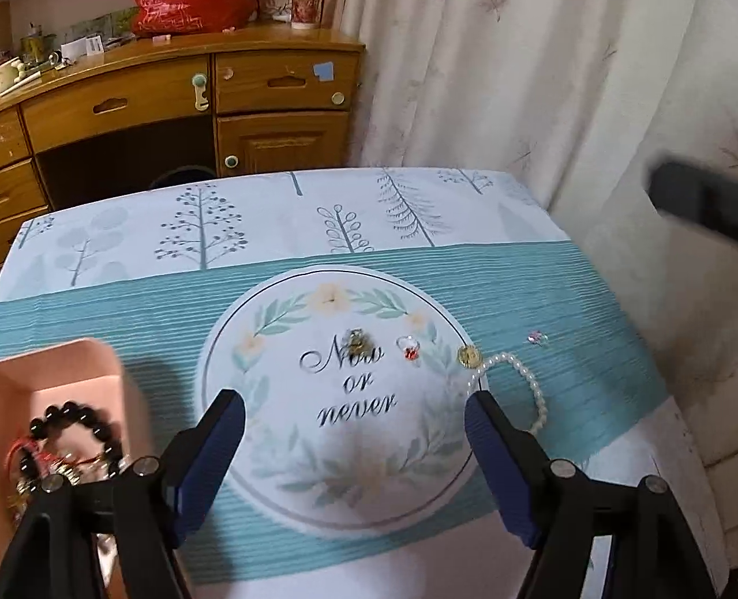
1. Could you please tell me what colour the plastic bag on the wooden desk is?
Red
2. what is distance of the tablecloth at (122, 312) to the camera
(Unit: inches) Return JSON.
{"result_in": 9.0}
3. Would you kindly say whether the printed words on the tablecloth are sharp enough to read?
Yes, they are readable
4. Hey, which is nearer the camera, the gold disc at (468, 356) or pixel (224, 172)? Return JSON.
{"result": "gold disc at (468, 356)"}
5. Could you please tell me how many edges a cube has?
A cube has twelve edges.
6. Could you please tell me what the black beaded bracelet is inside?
The open box on the left
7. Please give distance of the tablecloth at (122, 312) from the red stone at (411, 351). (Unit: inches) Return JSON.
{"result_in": 8.8}
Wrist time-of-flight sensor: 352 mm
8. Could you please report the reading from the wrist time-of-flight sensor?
352 mm
